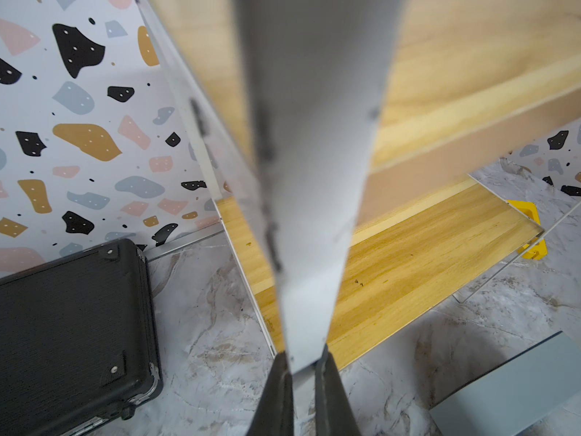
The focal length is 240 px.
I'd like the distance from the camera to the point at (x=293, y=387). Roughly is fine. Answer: 80 millimetres.
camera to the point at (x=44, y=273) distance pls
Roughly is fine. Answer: 341 millimetres.
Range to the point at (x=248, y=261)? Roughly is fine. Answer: 223 millimetres.
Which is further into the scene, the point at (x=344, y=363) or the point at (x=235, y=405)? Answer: The point at (x=235, y=405).
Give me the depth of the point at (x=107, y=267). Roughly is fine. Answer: 343 millimetres.
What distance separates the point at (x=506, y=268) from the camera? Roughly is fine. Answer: 384 millimetres.
